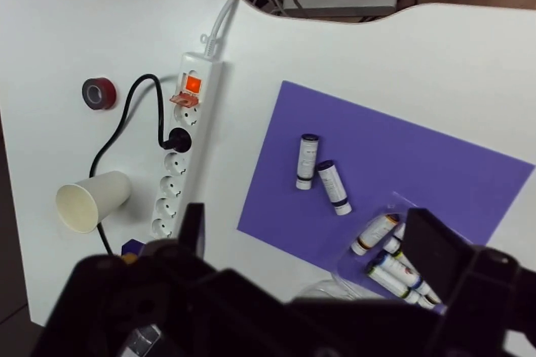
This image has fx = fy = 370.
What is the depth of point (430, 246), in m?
0.139
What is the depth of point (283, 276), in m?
0.623
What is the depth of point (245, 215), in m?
0.612
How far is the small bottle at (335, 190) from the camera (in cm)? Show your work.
Real size ≈ 8.2 cm
Edge pixels: (323, 161), (345, 214)
Size in pixels = √((345 − 323)² + (214 − 161)²) = 57 px
Depth = focal length × real size ÷ size in pixels = 370 × 8.2 ÷ 57 = 53.2 cm
